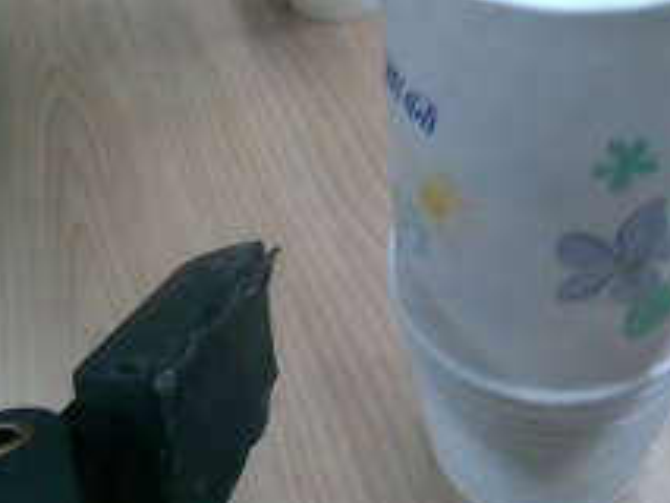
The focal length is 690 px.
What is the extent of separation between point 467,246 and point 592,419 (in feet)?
0.180

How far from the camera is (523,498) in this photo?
181 millimetres

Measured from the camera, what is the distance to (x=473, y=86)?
8.4 cm

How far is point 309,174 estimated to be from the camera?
1.008 ft

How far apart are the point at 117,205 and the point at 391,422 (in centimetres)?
16.2

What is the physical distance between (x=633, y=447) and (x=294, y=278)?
0.498ft

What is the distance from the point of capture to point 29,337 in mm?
287

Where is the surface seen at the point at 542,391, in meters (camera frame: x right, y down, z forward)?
(0.040, 0.027, 0.127)

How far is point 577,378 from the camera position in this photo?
122mm

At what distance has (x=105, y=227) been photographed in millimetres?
313

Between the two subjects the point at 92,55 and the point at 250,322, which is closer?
the point at 250,322

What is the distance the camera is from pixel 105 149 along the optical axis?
342mm

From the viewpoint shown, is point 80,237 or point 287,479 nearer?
point 287,479

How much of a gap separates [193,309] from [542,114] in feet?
0.157

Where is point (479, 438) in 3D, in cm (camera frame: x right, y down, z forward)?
(3.4, 4.4, 15.7)

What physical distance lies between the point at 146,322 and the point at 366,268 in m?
0.195

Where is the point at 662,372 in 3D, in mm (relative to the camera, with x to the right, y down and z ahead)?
(64, 24, 126)

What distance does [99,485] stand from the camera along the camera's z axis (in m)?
0.073

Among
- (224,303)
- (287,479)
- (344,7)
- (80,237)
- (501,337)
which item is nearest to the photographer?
(224,303)

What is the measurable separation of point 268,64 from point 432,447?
21.9 centimetres

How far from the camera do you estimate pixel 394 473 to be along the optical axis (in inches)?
8.82

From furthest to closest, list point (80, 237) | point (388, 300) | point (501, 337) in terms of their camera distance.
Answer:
point (80, 237), point (388, 300), point (501, 337)
